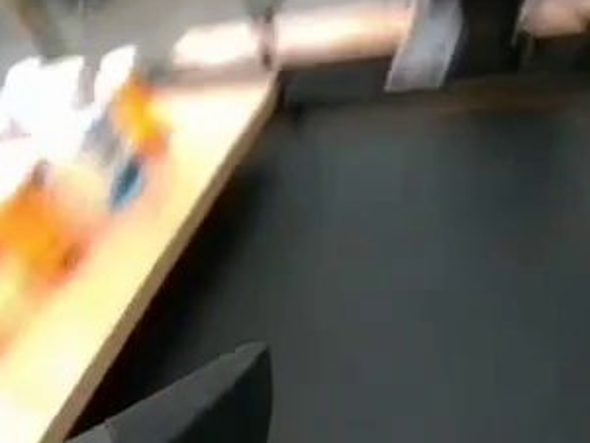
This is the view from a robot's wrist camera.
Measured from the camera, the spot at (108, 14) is 392.4 cm away.
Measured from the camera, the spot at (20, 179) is 37.5 cm away.
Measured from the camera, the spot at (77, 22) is 397.7 cm away.
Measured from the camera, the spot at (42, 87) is 41.5 cm away.
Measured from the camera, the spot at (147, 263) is 38.5 cm away.
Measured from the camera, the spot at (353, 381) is 32.2 cm away.
